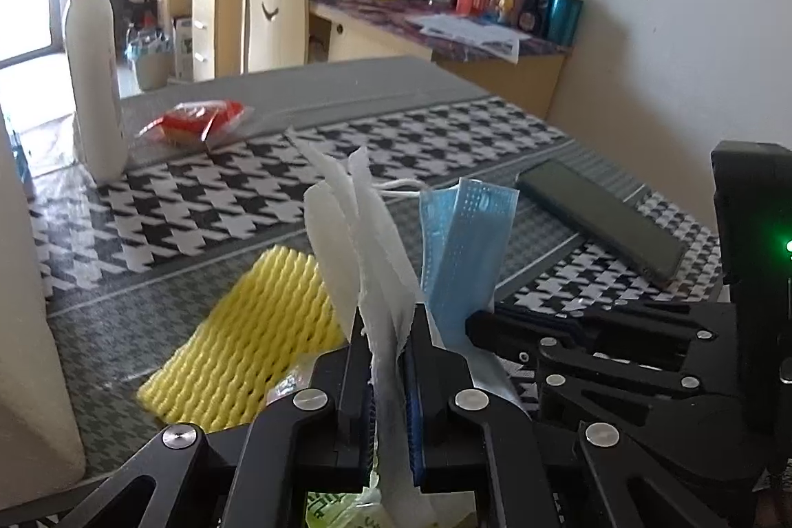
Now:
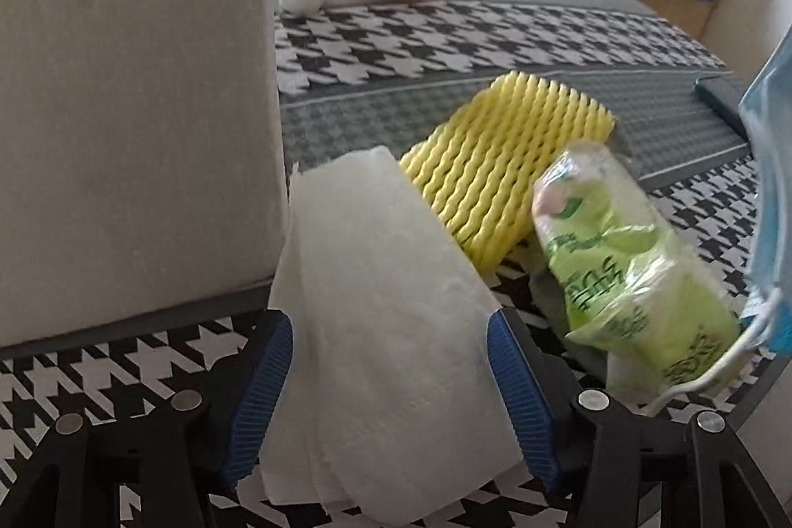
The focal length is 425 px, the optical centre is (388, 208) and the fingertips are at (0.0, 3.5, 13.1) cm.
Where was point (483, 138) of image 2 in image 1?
[230, 341]
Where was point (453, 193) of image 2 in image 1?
[198, 406]
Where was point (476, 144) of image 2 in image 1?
[223, 349]
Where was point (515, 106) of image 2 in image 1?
[267, 295]
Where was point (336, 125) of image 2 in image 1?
[121, 325]
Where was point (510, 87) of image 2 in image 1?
[268, 270]
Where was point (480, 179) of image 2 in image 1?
[220, 391]
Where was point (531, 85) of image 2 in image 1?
[288, 264]
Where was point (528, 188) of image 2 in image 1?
[263, 397]
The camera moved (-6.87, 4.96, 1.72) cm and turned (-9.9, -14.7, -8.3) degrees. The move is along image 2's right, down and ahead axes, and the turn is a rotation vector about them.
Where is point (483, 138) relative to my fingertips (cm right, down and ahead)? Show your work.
Match in image 1: (230, 341)
Lens distortion: too large to triangulate
Depth by eye ≈ 17.5 cm
Right of the camera = (x - centre x) · depth / focal length = (483 - 388) · 17.5 / 425 = 3.9 cm
Down from the camera = (y - centre y) · depth / focal length = (138 - 208) · 17.5 / 425 = -2.9 cm
Offset = (right, down, depth) - fingertips = (3.9, -2.9, 17.5) - (0.0, 3.5, 13.1) = (3.9, -6.4, 4.4) cm
Is that point where the fingertips would close? no
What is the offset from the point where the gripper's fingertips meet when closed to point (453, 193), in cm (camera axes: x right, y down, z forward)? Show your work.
Match in image 1: (198, 406)
Lens distortion: too large to triangulate
Depth by eye ≈ 15.6 cm
Right of the camera = (x - centre x) · depth / focal length = (453 - 388) · 15.6 / 425 = 2.4 cm
Down from the camera = (y - centre y) · depth / focal length = (193 - 208) · 15.6 / 425 = -0.6 cm
Offset = (right, down, depth) - fingertips = (2.4, -0.6, 15.6) - (0.0, 3.5, 13.1) = (2.4, -4.1, 2.5) cm
Is that point where the fingertips would close? no
